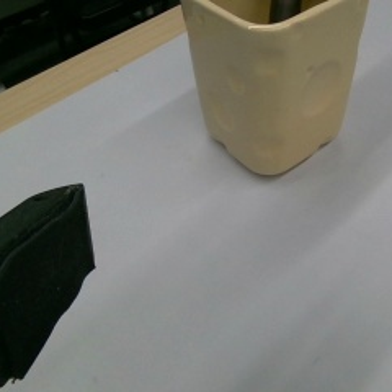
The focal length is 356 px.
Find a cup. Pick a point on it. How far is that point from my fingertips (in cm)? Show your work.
Where the fingertips would meet: at (272, 202), depth ≈ 11.2 cm
Cup: at (273, 77), depth ≈ 17.7 cm
Ahead = object depth - fingertip depth = 17.7 - 11.2 = 6.5 cm
Right of the fingertips ≈ 0.7 cm
Down from the fingertips ≈ -6.1 cm
Distance = √(ahead² + right² + down²) = √(6.5² + 0.7² + (-6.1)²) = 8.9 cm
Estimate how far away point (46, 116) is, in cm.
30.6
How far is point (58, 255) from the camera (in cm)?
7.8
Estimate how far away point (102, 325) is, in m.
0.192
